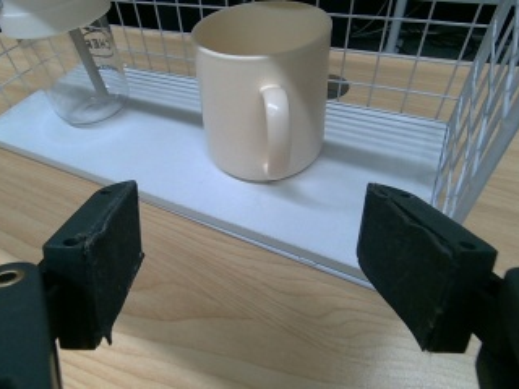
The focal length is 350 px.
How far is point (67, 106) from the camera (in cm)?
30.0
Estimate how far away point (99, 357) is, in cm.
19.0
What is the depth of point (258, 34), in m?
0.236
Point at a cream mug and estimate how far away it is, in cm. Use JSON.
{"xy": [261, 41], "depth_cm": 23.8}
